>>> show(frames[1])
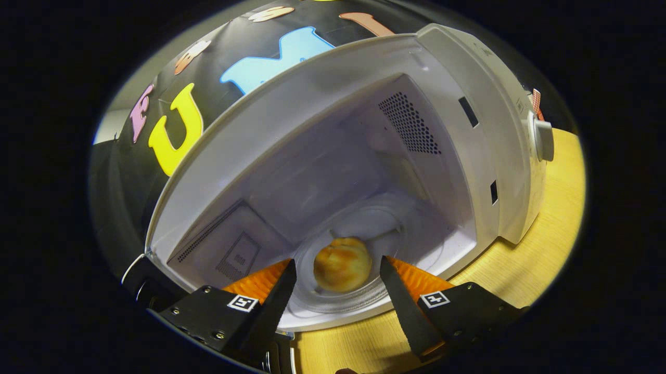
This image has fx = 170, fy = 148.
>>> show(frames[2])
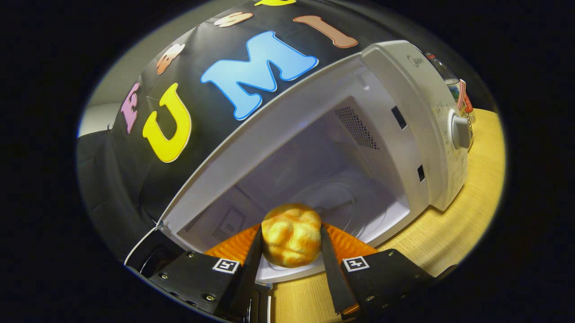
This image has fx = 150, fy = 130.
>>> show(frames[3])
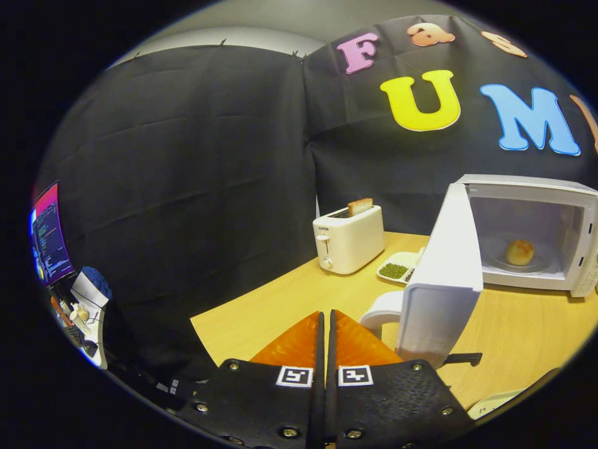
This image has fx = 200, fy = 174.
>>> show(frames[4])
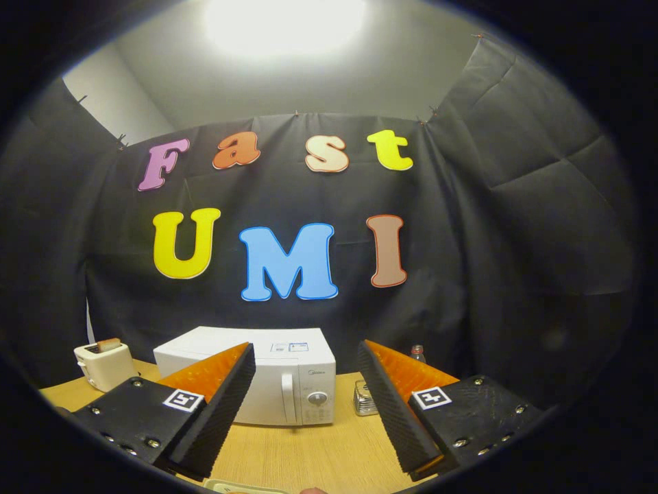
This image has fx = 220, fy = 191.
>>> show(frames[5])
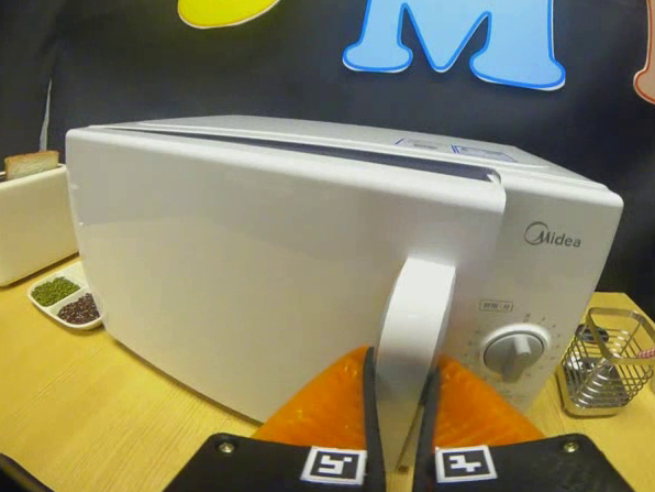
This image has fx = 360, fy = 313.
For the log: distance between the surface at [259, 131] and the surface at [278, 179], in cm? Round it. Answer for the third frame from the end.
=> about 27 cm
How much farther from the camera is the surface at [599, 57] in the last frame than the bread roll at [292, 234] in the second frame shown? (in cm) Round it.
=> 24 cm
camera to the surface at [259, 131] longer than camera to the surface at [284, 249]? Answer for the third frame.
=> no
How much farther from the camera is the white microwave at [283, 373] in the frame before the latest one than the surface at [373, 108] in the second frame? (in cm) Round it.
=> 25 cm
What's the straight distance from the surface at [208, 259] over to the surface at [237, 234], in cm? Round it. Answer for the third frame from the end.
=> about 17 cm
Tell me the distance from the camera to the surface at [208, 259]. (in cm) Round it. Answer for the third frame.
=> about 76 cm
